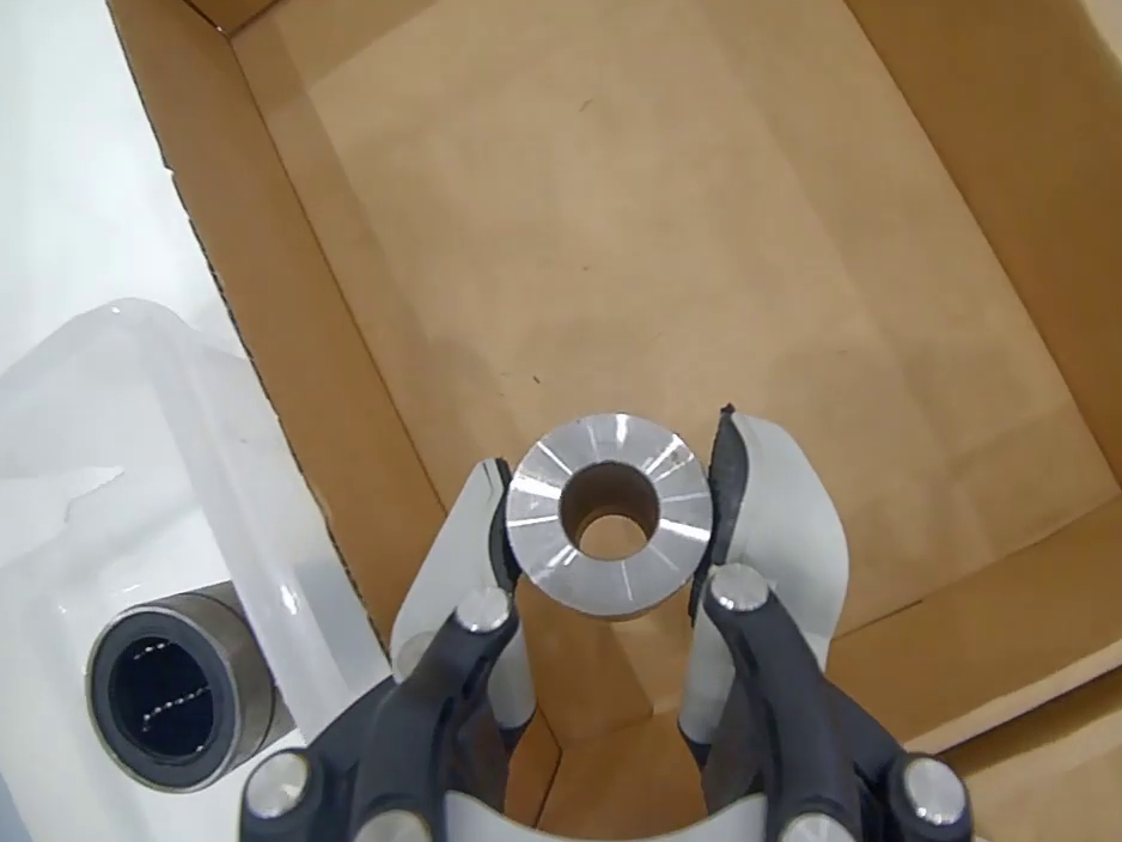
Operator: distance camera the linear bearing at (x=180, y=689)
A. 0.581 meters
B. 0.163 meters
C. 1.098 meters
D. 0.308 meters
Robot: B
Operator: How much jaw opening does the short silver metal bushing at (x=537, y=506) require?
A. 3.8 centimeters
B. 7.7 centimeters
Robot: A
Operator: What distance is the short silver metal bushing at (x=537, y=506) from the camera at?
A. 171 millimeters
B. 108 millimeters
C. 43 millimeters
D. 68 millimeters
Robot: B
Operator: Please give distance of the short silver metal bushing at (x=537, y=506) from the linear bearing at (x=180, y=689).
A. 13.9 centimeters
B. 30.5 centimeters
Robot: A
